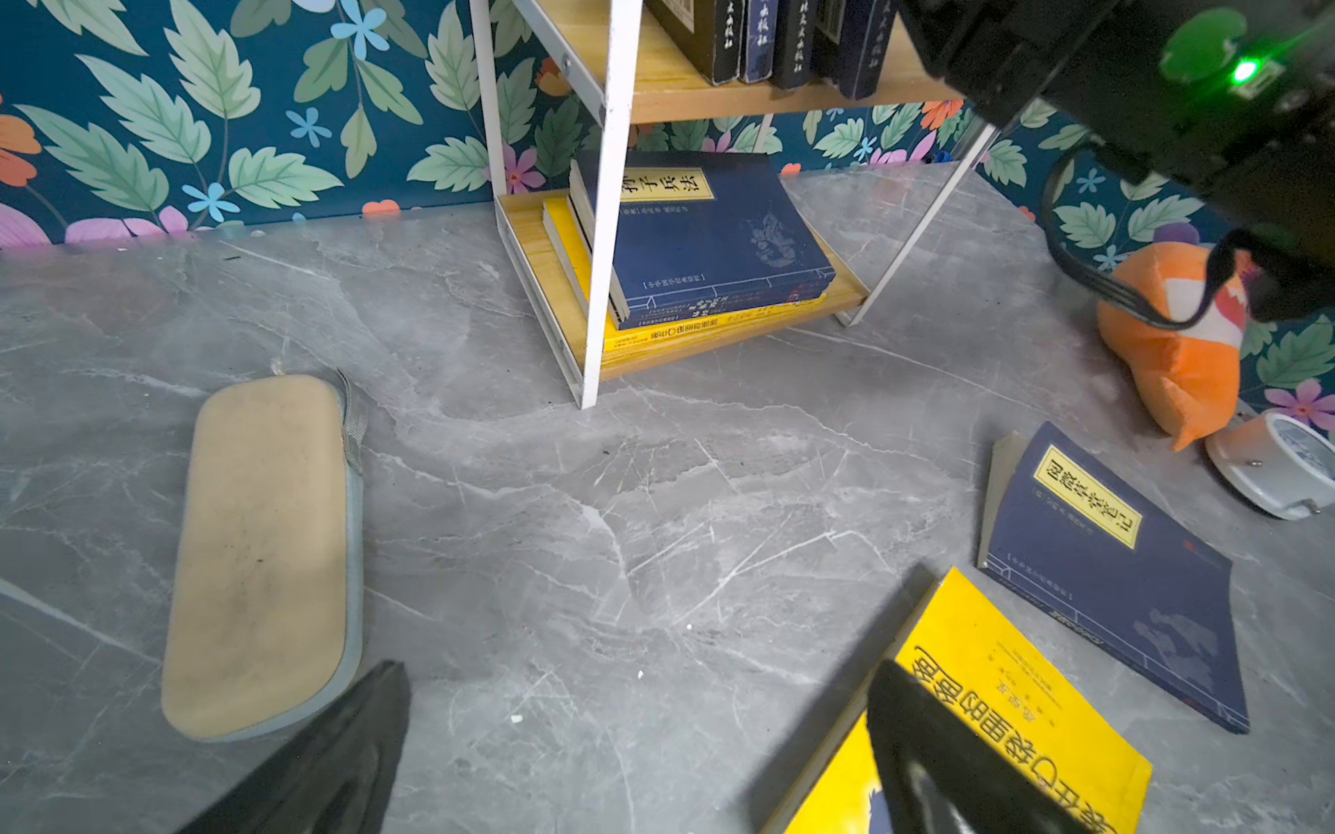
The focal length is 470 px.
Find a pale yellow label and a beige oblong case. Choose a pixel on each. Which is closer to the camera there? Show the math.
Pale yellow label: at (1059, 473), depth ≈ 37.1 cm
Beige oblong case: at (261, 661), depth ≈ 20.5 cm
Comparison: 20.5 < 37.1
Answer: beige oblong case
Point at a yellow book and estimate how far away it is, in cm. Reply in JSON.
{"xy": [961, 647], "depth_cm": 29.2}
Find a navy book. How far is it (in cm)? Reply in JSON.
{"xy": [1082, 545], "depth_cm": 35.6}
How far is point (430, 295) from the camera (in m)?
0.388
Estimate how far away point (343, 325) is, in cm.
35.7
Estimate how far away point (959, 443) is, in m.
0.409
